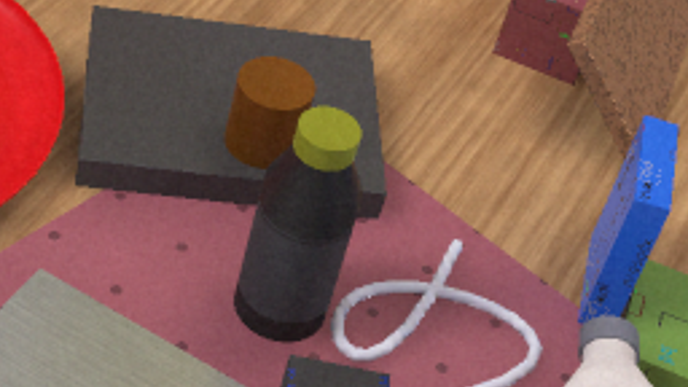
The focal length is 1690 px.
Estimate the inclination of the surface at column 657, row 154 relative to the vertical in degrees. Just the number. 89
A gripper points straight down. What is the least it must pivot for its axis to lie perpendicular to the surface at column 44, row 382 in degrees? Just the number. 0
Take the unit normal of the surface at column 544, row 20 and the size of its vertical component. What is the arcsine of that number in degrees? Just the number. 0
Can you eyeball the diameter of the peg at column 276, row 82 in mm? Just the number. 42
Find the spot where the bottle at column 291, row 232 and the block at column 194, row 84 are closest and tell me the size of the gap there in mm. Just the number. 45
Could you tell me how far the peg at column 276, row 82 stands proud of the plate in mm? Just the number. 44
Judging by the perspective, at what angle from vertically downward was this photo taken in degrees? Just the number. 47
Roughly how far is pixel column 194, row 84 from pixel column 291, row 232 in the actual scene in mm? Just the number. 175
